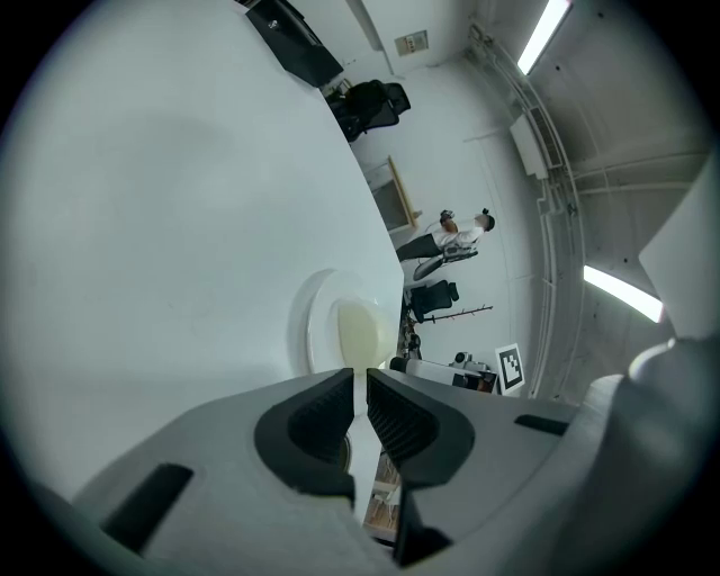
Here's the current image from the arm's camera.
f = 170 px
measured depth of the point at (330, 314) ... 0.16 m
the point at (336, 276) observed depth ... 0.18 m
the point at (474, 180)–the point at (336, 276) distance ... 3.29 m
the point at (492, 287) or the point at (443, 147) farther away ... the point at (492, 287)
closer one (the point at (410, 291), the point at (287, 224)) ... the point at (287, 224)
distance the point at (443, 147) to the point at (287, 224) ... 3.40 m
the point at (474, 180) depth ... 2.22 m
